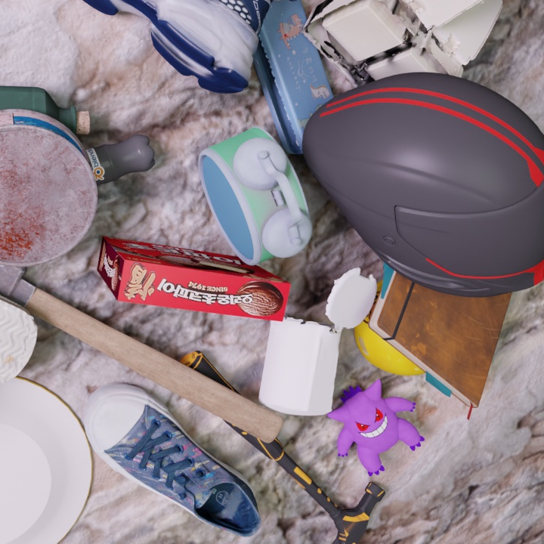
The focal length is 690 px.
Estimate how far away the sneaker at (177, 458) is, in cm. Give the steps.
Edge pixels: (95, 391), (249, 535)
True size across the line of sight ≈ 22.3 cm
Size in pixels = √((249 − 95)² + (535 − 391)²) = 211 px
Distance = focal length × true size / size in pixels = 690 × 22.3 / 211 = 72.9 cm
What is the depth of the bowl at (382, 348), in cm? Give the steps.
Edge pixels: (363, 320), (421, 375)
True size across the line of sight ≈ 8.9 cm
Size in pixels = √((421 − 363)² + (375 − 320)²) = 80 px
Distance = focal length × true size / size in pixels = 690 × 8.9 / 80 = 76.8 cm
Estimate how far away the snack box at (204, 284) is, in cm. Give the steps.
Edge pixels: (97, 266), (288, 294)
True size across the line of sight ≈ 18.4 cm
Size in pixels = √((288 − 97)² + (294 − 266)²) = 193 px
Distance = focal length × true size / size in pixels = 690 × 18.4 / 193 = 65.8 cm
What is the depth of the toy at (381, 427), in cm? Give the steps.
Edge pixels: (353, 386), (378, 474)
True size across the line of sight ≈ 10.5 cm
Size in pixels = √((378 − 353)² + (474 − 386)²) = 91 px
Distance = focal length × true size / size in pixels = 690 × 10.5 / 91 = 79.6 cm
